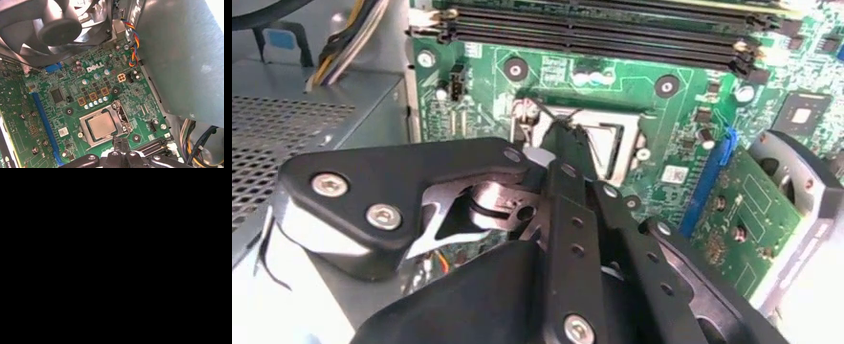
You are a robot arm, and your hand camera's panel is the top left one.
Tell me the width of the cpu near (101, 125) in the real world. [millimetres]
32
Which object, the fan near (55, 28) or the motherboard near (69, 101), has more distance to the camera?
motherboard
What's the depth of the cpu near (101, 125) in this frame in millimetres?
198
